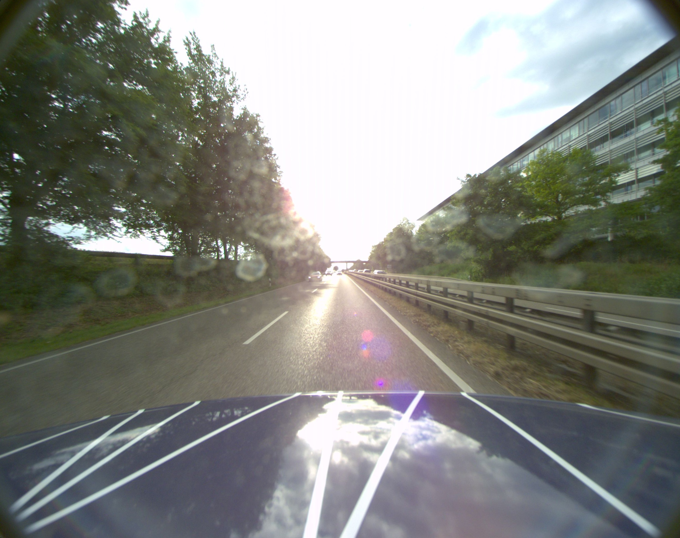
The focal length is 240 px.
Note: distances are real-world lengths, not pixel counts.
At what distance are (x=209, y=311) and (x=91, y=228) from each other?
277 inches

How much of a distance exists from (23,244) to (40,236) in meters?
0.76

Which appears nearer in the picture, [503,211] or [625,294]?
[625,294]

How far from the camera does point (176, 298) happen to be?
1458 cm

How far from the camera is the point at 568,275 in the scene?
1742 cm

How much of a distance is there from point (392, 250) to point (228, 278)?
48597 mm

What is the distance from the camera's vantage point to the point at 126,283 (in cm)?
1240

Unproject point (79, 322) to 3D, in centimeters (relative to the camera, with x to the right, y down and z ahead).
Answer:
(-960, 187, 877)

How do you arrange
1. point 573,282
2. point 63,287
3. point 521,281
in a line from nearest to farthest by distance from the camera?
point 63,287
point 573,282
point 521,281

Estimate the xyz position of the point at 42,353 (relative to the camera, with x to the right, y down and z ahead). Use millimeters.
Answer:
(-6746, 1840, 5399)

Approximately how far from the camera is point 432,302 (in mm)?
6645

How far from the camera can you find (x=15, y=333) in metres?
7.12

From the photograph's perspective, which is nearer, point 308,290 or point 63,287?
point 63,287

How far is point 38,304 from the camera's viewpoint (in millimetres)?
8347

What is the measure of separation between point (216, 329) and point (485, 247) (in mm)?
26880

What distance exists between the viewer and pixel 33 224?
8.77 m

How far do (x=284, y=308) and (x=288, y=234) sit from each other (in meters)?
26.1

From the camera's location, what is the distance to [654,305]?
1152cm

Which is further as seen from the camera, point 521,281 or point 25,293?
point 521,281

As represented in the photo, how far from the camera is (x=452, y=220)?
2695 centimetres

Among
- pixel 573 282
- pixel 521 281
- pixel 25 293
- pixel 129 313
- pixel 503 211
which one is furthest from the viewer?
pixel 503 211

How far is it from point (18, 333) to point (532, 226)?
3407 cm

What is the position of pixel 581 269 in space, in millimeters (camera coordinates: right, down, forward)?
(17187, -155, 17063)
